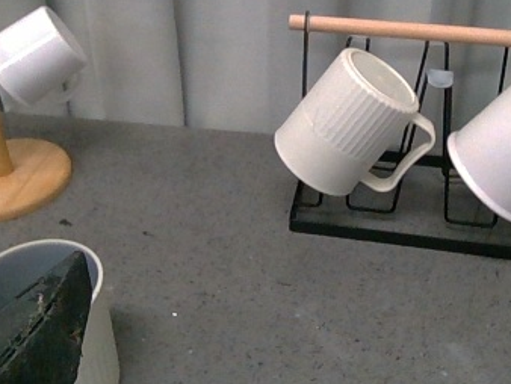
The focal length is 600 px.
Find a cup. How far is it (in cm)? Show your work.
Position in the image: (354, 114)
Edges: (311, 187), (403, 80)
Apparent span = √((403 - 311)² + (187 - 80)²) = 141 px
True span ≈ 11.2 cm
Depth = focal length · true span / apparent span = 600 · 11.2 / 141 = 47.7 cm
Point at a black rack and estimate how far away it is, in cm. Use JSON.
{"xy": [431, 212], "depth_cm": 55.6}
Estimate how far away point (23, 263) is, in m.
0.382
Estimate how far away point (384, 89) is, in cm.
46.0
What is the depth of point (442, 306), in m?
0.464
